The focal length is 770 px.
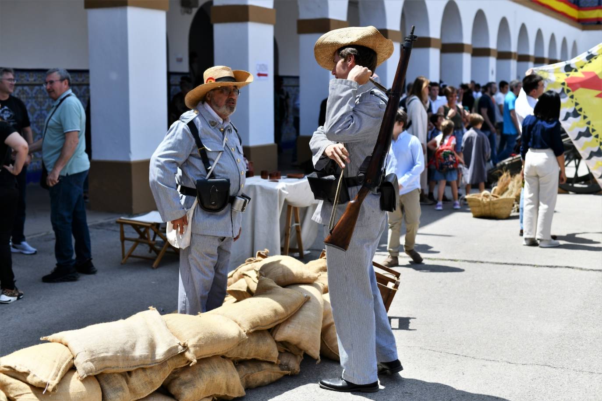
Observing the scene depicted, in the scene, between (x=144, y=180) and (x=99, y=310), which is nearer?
(x=99, y=310)

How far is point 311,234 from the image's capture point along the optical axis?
7812 mm

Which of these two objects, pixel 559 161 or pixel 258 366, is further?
pixel 559 161

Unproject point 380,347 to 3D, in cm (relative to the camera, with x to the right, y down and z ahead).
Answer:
(45, 82, 431)

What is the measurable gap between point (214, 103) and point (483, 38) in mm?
21527

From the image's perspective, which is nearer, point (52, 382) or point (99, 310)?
point (52, 382)

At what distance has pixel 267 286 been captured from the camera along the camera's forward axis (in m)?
4.64

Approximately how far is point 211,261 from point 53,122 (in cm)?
265

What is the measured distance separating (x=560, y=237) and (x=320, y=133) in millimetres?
5581

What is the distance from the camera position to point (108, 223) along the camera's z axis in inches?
358

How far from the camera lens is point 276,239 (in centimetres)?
685

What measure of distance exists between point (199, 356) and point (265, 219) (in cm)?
311

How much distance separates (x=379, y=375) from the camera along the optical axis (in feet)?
14.3

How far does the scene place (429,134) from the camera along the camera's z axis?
1149 cm

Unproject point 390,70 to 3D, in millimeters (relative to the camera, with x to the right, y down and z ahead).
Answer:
(1853, -2699, 15977)

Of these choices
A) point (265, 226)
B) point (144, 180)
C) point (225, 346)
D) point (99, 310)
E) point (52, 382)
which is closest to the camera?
point (52, 382)

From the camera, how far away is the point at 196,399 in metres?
3.82

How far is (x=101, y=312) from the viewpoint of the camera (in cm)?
570

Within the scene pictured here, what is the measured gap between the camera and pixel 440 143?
10898 millimetres

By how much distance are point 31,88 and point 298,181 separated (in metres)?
6.47

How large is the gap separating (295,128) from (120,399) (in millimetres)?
15234

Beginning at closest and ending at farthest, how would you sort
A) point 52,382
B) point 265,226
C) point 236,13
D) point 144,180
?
point 52,382
point 265,226
point 144,180
point 236,13

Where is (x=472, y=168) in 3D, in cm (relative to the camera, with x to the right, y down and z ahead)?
(264, -49, 1184)
